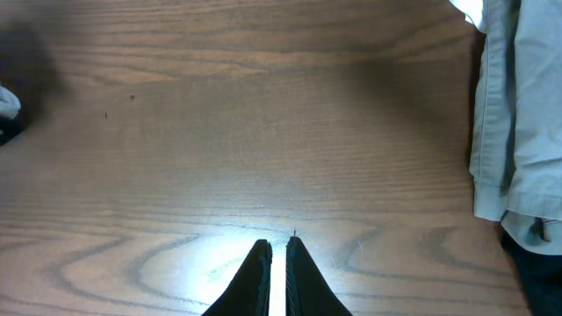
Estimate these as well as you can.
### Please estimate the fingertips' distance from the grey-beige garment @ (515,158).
27cm

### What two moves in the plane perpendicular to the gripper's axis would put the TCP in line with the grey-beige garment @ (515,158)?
right: 21cm, then down: 4cm

